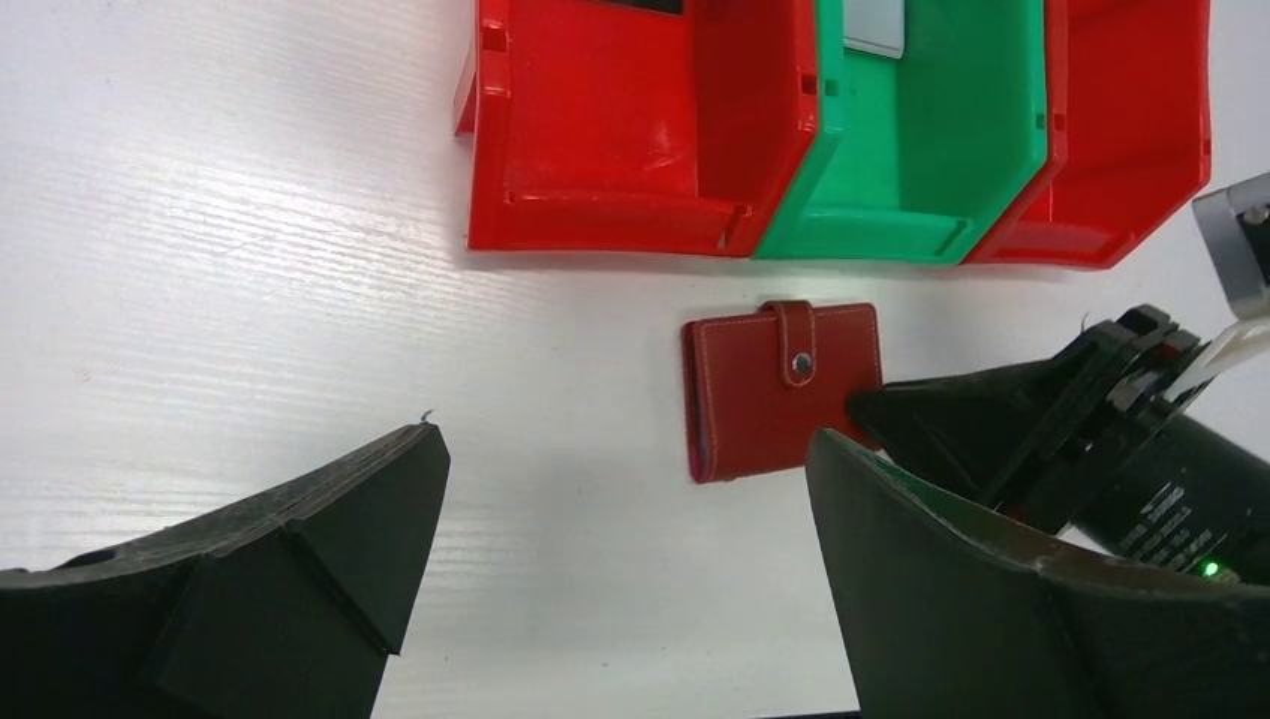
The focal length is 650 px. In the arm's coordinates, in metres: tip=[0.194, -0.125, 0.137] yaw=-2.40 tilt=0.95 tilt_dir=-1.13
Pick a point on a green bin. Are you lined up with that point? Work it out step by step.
Green bin: pixel (923, 161)
Where the gripper would land if it went straight down: (516, 407)
Offset right in the image ≈ 0.202 m
Offset up in the image ≈ 0.123 m
Image right, in the arm's axes = (cos(yaw), sin(yaw)) = (cos(-2.40), sin(-2.40)) = (-0.737, -0.675)
Image up, in the arm's axes = (-sin(yaw), cos(yaw)) = (0.675, -0.737)
Move = offset right × image right + offset up × image up = 0.202 × (-0.737, -0.675) + 0.123 × (0.675, -0.737) = (-0.066, -0.227) m
Target = tip + move = (0.194, -0.125) + (-0.066, -0.227) = (0.128, -0.352) m
Length of the move = √((-0.066)² + (-0.227)²) = 0.236 m
Lined up (within 0.02 m)? 0.236 ≥ 0.02, so no
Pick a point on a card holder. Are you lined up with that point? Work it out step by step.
Card holder: pixel (778, 363)
Where the gripper would land if it went straight down: (516, 407)
Offset right in the image ≈ 0.117 m
Offset up in the image ≈ 0.019 m
Image right, in the arm's axes = (cos(yaw), sin(yaw)) = (cos(-2.40), sin(-2.40)) = (-0.737, -0.675)
Image up, in the arm's axes = (-sin(yaw), cos(yaw)) = (0.675, -0.737)
Move = offset right × image right + offset up × image up = 0.117 × (-0.737, -0.675) + 0.019 × (0.675, -0.737) = (-0.073, -0.093) m
Target = tip + move = (0.194, -0.125) + (-0.073, -0.093) = (0.121, -0.218) m
Length of the move = √((-0.073)² + (-0.093)²) = 0.118 m
Lined up (within 0.02 m)? 0.118 ≥ 0.02, so no
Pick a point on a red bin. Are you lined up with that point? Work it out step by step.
Red bin: pixel (637, 111)
Where the gripper would land if it went straight down: (516, 407)
Offset right in the image ≈ 0.052 m
Offset up in the image ≈ 0.131 m
Image right, in the arm's axes = (cos(yaw), sin(yaw)) = (cos(-2.40), sin(-2.40)) = (-0.737, -0.675)
Image up, in the arm's axes = (-sin(yaw), cos(yaw)) = (0.675, -0.737)
Move = offset right × image right + offset up × image up = 0.052 × (-0.737, -0.675) + 0.131 × (0.675, -0.737) = (0.050, -0.132) m
Target = tip + move = (0.194, -0.125) + (0.050, -0.132) = (0.244, -0.257) m
Length of the move = √(0.050² + (-0.132)²) = 0.141 m
Lined up (within 0.02 m)? 0.141 ≥ 0.02, so no
